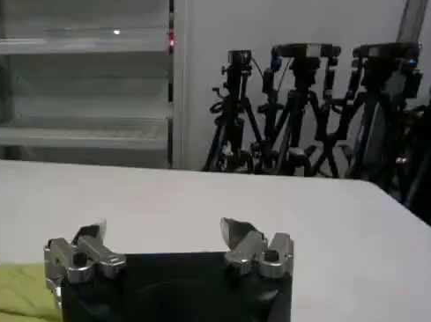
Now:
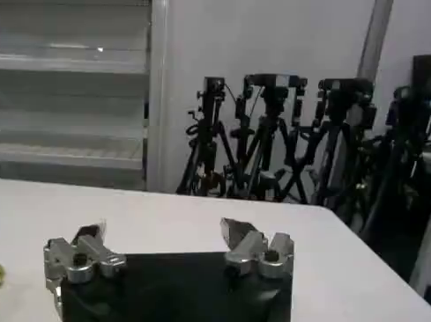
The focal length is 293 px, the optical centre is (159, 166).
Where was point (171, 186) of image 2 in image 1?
[196, 165]
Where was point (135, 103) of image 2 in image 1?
[158, 82]
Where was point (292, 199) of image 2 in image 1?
[323, 176]
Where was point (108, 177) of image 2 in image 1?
[133, 158]
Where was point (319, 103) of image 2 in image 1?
[353, 73]
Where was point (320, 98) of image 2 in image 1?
[355, 68]
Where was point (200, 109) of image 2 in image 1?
[225, 85]
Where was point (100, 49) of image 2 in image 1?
[118, 31]
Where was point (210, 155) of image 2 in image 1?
[236, 132]
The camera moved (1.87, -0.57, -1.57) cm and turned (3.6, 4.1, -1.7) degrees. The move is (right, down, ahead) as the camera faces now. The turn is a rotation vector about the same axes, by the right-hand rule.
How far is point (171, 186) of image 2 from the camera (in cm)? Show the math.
Same point in image 1: (196, 165)
Lens distortion: small
Corrected for the turn = (196, 165) rotated by (-3.6, -4.1, 1.7) degrees = (175, 184)
Parallax in x = 175 - 171 = 4 px, too small to triangulate
Depth ≈ 167.8 cm
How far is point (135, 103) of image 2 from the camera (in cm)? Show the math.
Same point in image 1: (158, 82)
Lens distortion: small
Corrected for the turn = (158, 82) rotated by (-3.6, -4.1, 1.7) degrees = (139, 101)
Parallax in x = 139 - 135 = 4 px, too small to triangulate
Depth ≈ 144.9 cm
